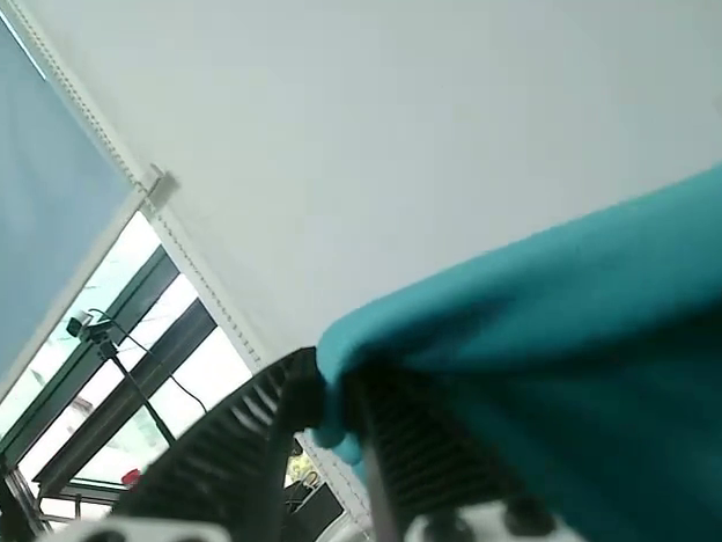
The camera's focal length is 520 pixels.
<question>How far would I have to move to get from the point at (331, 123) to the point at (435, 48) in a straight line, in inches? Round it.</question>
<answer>6 inches</answer>
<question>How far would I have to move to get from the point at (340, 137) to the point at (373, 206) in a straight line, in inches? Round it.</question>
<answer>4 inches</answer>
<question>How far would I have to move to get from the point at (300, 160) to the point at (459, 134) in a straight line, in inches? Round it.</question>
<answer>8 inches</answer>
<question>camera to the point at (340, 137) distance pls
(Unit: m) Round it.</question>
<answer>0.62 meters</answer>
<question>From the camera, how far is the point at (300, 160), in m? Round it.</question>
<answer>0.66 meters</answer>
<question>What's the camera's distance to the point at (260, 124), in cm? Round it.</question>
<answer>68 centimeters</answer>
